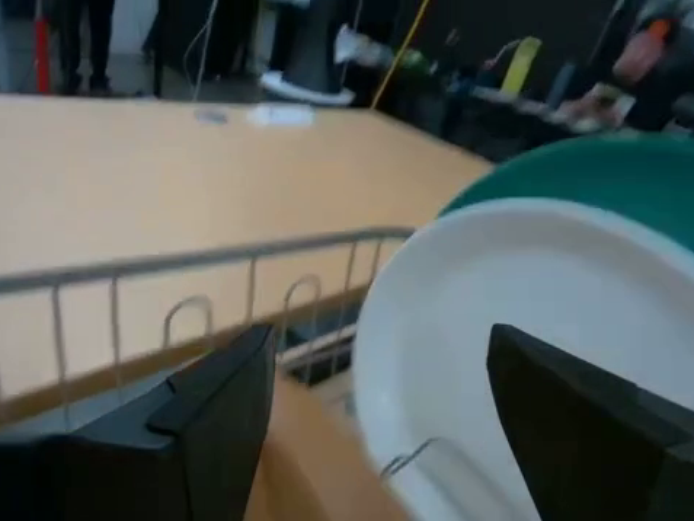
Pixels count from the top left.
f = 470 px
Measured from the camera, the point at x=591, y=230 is 21.8 cm away.
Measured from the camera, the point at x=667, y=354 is 21.1 cm away.
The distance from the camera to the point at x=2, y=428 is 30.1 cm.
